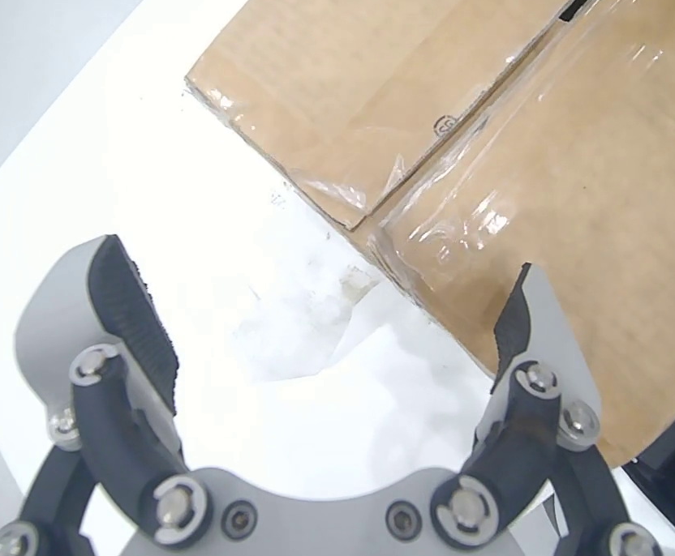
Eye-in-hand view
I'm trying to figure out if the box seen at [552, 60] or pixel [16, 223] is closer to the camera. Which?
The box seen at [552, 60]
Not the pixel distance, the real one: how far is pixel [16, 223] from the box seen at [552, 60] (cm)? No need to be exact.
51 cm
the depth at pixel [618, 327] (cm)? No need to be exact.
13 cm
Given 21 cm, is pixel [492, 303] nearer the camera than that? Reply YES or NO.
YES
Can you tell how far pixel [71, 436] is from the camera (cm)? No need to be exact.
8 cm
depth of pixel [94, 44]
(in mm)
1140 mm
